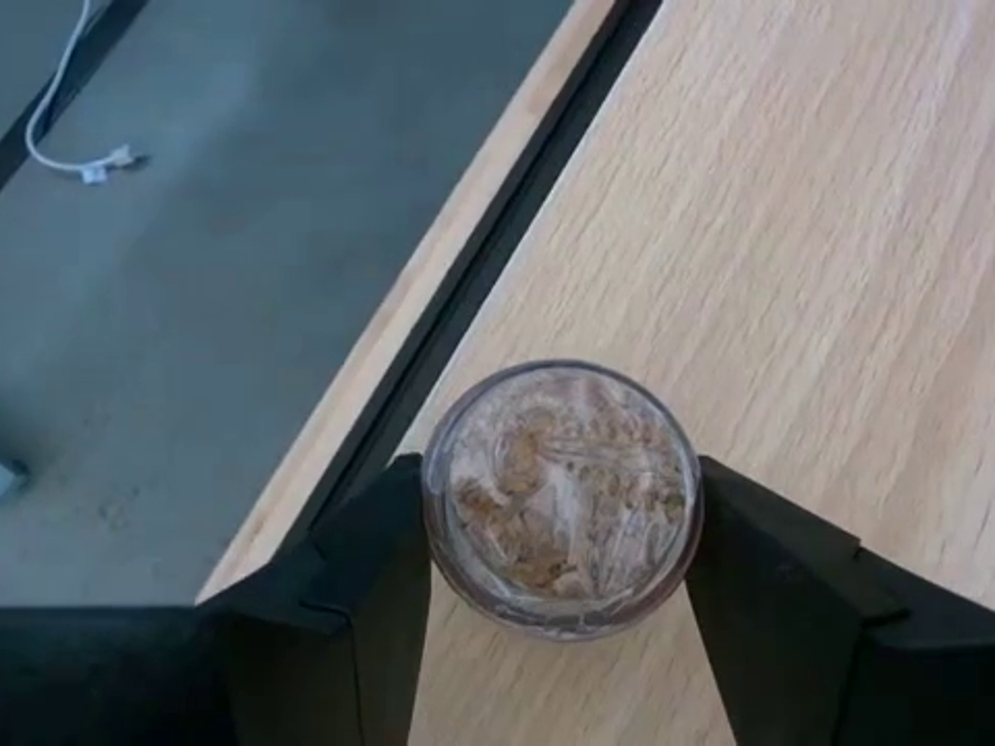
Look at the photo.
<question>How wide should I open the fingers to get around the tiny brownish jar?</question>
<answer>Best guess: 37 millimeters.</answer>
